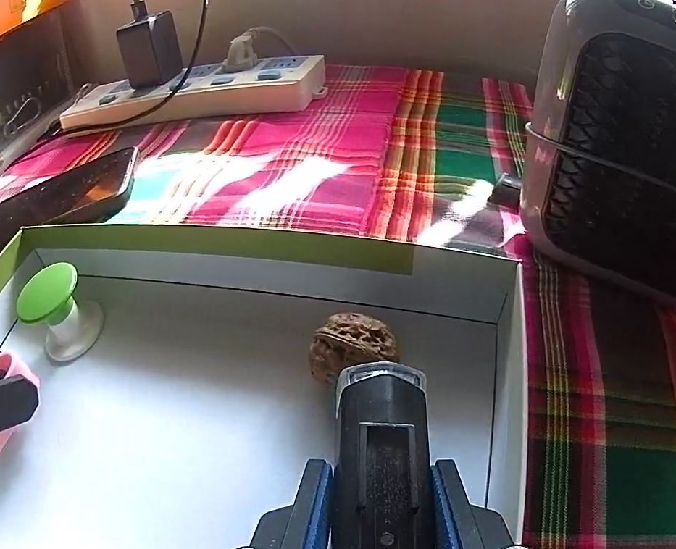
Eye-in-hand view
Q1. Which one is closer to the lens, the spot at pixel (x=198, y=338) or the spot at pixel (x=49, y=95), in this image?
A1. The nearer one is the spot at pixel (x=198, y=338).

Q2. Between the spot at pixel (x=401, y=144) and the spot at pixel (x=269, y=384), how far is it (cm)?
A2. I'd say 19.0 cm.

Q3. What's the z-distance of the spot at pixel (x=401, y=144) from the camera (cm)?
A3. I'd estimate 28.4 cm.

